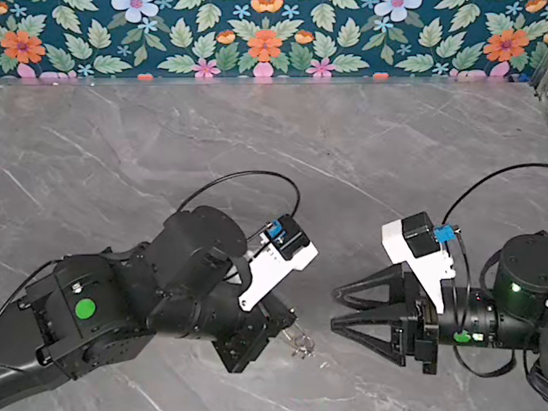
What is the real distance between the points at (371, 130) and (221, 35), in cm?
35.3
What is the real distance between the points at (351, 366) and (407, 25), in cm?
65.2
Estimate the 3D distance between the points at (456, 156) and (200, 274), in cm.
78.4
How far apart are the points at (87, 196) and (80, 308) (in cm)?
62.6
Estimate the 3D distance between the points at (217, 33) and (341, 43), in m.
0.25
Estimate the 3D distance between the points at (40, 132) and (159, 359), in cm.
51.5
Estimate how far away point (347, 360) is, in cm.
86.8
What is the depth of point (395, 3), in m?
1.13
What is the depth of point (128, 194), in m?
1.06
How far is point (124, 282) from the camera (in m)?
0.50
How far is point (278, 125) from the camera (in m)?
1.16
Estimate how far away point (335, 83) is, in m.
1.25
